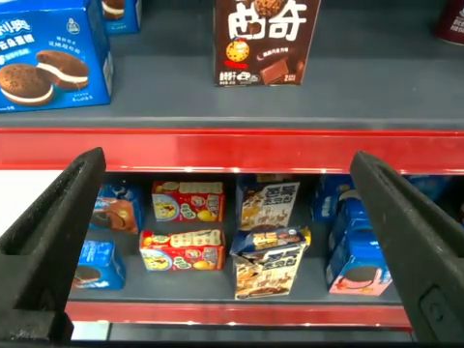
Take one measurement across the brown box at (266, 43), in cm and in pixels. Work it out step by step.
True span ~ 9.1 cm
Edge pixels: (215, 43), (310, 43)
Span in the image = 310 - 215 = 95 px
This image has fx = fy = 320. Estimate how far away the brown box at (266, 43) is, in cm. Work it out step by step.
Depth = focal length * true span / span in the image = 320 * 9.1 / 95 = 30.7 cm
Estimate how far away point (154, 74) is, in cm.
34.7
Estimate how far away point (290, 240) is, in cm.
50.9
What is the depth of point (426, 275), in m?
0.083
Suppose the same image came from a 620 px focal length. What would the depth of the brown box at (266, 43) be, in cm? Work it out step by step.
Depth = focal length * true span / span in the image = 620 * 9.1 / 95 = 59.4 cm
